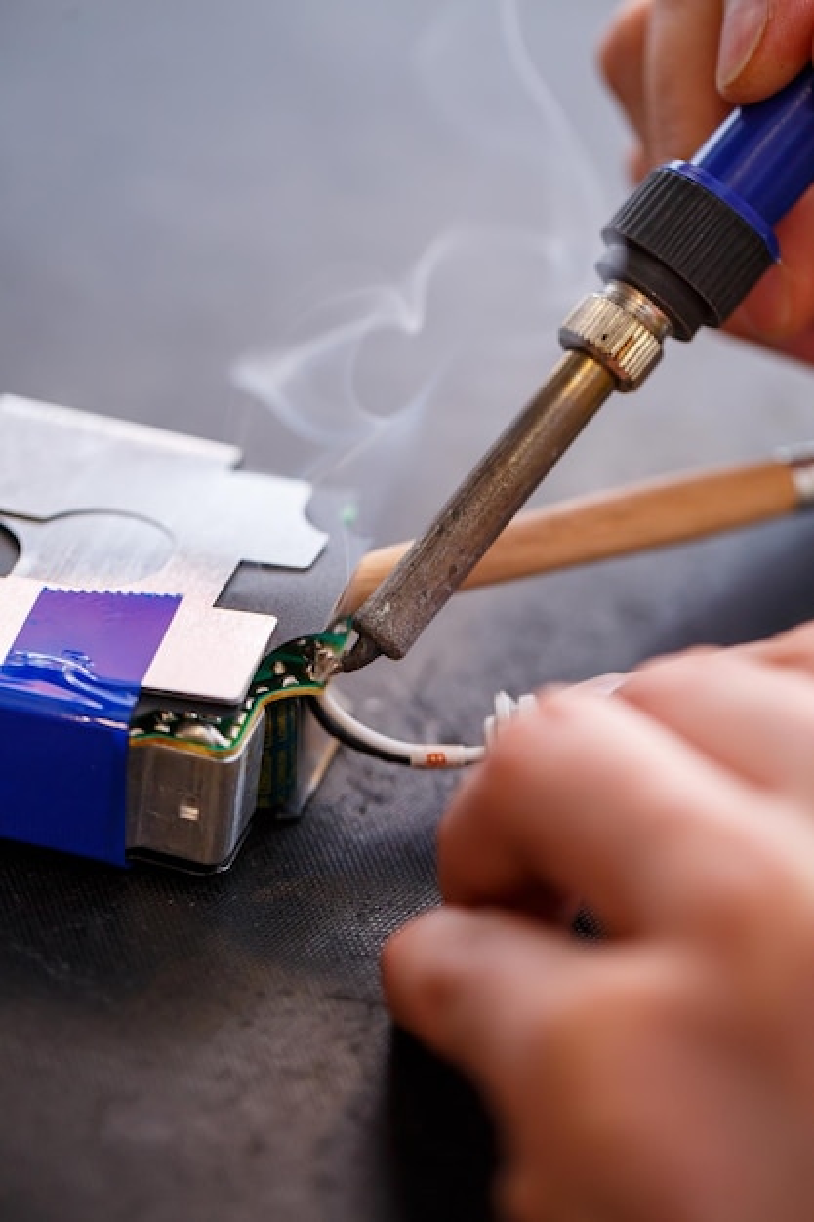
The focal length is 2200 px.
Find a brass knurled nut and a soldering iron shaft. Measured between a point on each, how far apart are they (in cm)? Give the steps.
Brass knurled nut: at (611, 338), depth ≈ 32.6 cm
Soldering iron shaft: at (479, 512), depth ≈ 31.8 cm
Gap in the image plane ≈ 3.3 cm
Depth gap = 32.6 − 31.8 = 0.8 cm
Distance = √(gap in the image plane² + depth gap²) = √(3.3² + 0.8²) = 3.4 cm
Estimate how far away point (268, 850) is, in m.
0.32
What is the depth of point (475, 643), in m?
0.36
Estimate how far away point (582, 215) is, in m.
0.48
